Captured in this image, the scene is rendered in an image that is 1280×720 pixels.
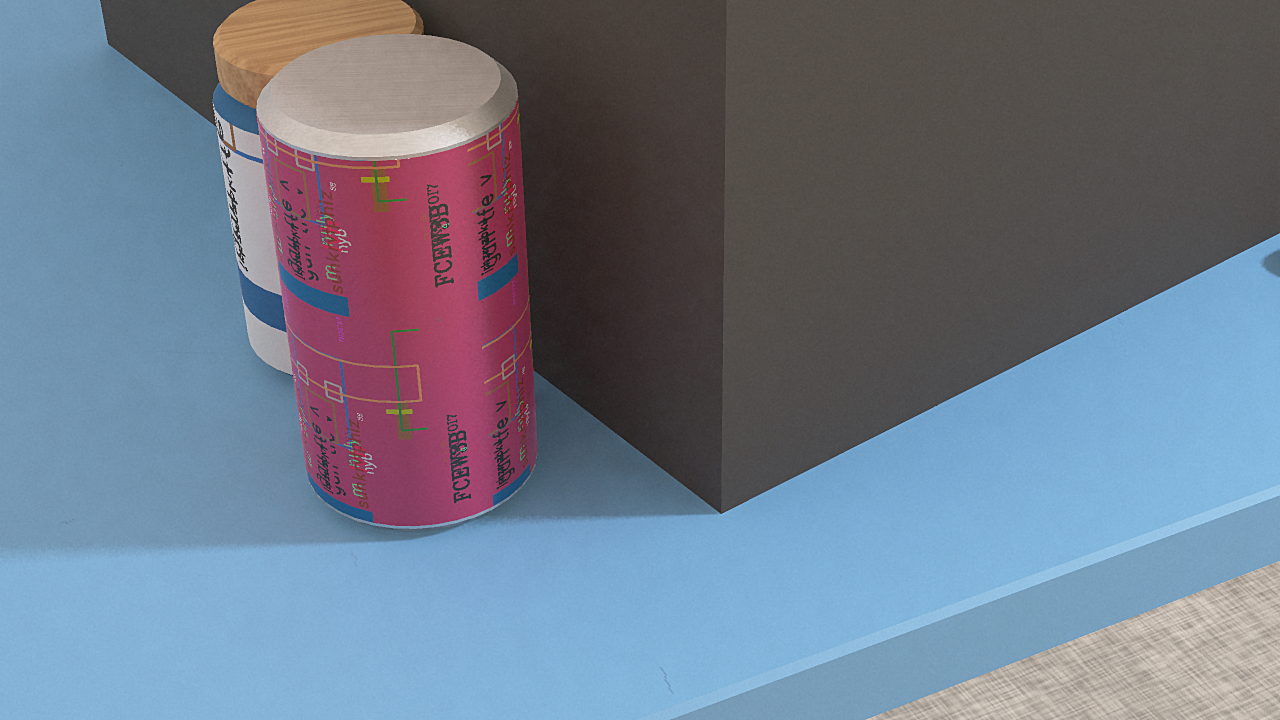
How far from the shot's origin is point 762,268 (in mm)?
502

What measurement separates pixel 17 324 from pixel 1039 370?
325mm

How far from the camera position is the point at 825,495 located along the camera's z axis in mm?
544

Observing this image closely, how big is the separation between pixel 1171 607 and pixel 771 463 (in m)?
1.26

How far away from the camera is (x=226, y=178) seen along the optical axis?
567mm

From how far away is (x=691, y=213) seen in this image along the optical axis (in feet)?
1.63

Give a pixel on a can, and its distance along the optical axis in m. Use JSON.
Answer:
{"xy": [403, 276], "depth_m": 0.483}

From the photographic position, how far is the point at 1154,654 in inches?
65.21

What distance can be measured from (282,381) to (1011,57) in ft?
0.78

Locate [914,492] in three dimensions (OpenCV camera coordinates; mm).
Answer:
(77, 37, 544)

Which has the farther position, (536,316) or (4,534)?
(536,316)

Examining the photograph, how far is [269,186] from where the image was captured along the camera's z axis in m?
0.49

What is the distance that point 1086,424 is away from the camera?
1.870 ft

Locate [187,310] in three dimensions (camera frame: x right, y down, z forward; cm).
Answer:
(-14.7, -1.6, 63.0)

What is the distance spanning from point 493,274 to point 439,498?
0.220ft

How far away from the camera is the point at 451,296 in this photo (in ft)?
1.61

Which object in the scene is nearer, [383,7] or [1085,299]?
[383,7]

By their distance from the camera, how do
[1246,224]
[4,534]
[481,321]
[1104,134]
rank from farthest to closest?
[1246,224] > [1104,134] > [4,534] > [481,321]
